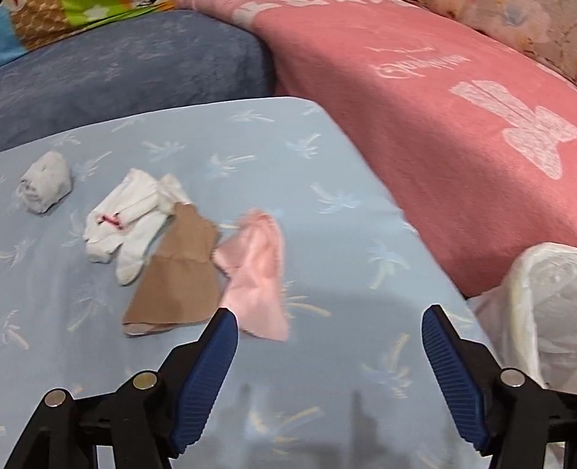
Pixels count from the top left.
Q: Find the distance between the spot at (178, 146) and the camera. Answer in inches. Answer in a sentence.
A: As far as I can tell, the spot at (178, 146) is 14.3 inches from the camera.
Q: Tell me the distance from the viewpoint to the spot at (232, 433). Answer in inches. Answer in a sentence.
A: From the viewpoint of this photo, the spot at (232, 433) is 7.6 inches away.
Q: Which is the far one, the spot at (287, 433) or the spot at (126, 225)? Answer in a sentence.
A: Of the spot at (287, 433) and the spot at (126, 225), the more remote from the camera is the spot at (126, 225).
